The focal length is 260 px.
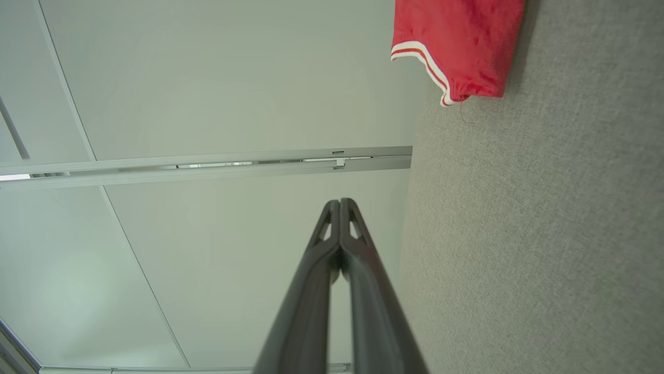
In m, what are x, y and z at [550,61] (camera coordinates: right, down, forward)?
(0.122, -0.069, 0.138)

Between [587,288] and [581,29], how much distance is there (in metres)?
0.13

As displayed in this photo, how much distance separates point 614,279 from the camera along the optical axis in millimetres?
114

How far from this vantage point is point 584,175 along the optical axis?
12.5cm

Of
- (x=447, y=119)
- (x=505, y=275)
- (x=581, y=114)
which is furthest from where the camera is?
(x=447, y=119)

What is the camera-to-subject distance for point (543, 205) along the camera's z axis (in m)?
0.15

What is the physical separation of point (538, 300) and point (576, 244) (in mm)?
50

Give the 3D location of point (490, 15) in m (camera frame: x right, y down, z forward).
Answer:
(0.092, -0.097, 0.143)

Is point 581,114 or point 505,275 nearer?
point 581,114

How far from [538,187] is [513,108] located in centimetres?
5.5

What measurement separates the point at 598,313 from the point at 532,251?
0.05m

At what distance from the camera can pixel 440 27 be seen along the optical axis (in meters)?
0.17

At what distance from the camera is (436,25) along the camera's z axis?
0.568 feet

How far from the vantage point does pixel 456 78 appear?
16.9 centimetres

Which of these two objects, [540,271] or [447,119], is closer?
[540,271]

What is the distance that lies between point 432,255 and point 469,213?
0.11m

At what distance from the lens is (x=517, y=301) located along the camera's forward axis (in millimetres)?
176

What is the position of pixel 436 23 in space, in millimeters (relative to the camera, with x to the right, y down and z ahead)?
(72, -111, 173)

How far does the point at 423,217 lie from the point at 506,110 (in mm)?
192

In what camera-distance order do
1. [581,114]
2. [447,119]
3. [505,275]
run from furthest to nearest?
[447,119], [505,275], [581,114]

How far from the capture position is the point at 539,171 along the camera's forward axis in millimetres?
151

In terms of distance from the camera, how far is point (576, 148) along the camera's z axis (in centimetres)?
12.8
